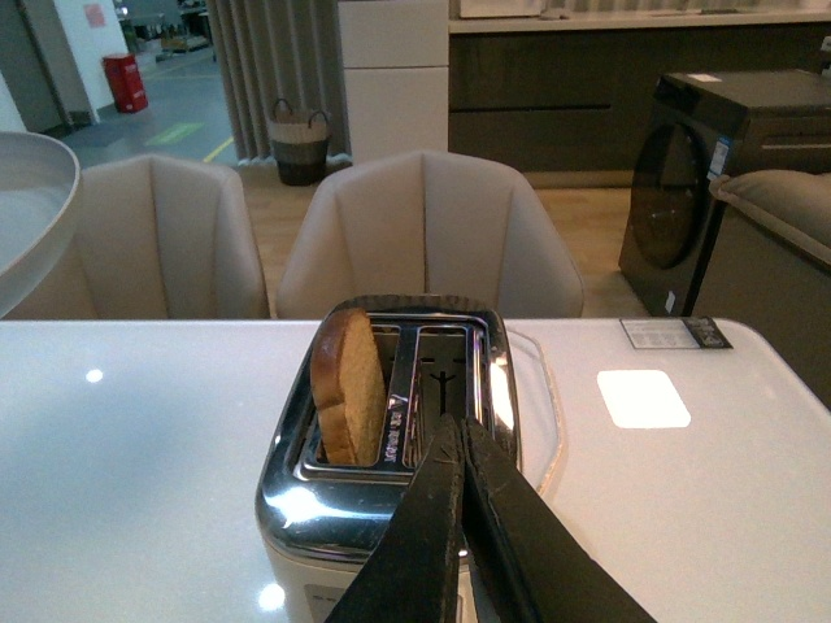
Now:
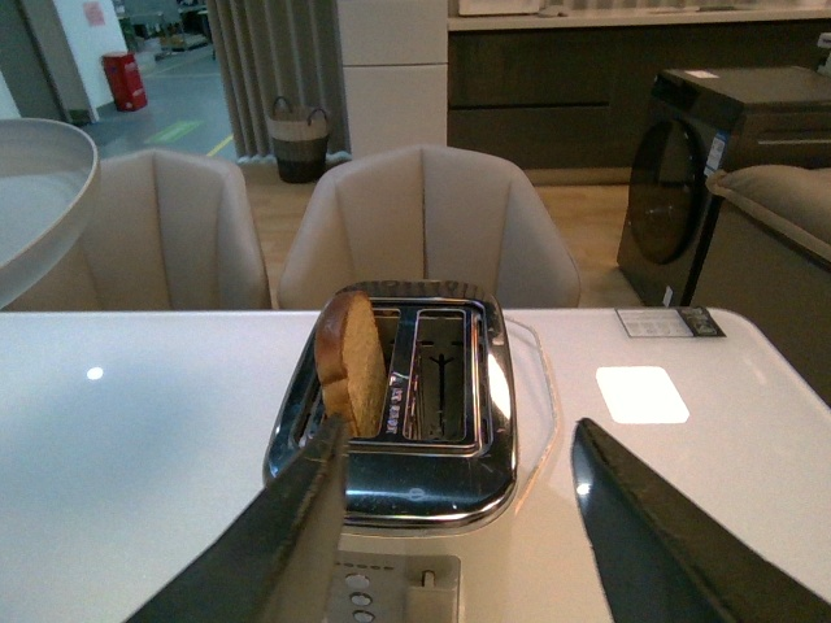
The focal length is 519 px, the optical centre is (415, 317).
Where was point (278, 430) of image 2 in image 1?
[272, 455]
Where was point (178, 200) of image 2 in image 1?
[175, 206]
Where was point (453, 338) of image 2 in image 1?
[455, 355]
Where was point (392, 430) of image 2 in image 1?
[391, 458]
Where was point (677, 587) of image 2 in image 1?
on the gripper
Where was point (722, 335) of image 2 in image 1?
[729, 347]
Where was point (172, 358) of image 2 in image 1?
[167, 369]
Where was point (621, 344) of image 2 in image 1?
[626, 356]
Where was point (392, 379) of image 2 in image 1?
[392, 402]
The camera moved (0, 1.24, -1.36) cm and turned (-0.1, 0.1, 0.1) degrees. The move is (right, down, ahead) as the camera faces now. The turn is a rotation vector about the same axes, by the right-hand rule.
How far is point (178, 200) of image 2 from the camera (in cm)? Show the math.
Same point in image 1: (175, 206)
Lens distortion: small
Corrected for the turn = (175, 206) rotated by (0.1, -0.1, -0.1) degrees = (174, 205)
Shift in y = 205 − 200 = 5 px, too small to triangulate
Depth by eye ≈ 93.7 cm
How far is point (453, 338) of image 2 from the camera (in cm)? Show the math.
Same point in image 1: (455, 355)
Lens distortion: small
Corrected for the turn = (455, 355) rotated by (0.1, -0.1, -0.1) degrees = (454, 354)
Shift in y = 354 − 338 = 16 px
Pixels from centre = 354 − 317 = 37 px
Depth = (focal length × move down − pixels from centre × move ahead) / shift = (519 × 1.24 − 37 × (-1.36)) / 16 = (643.56 − (-50.32)) / 16 = 693.88 / 16 = 43.4 cm
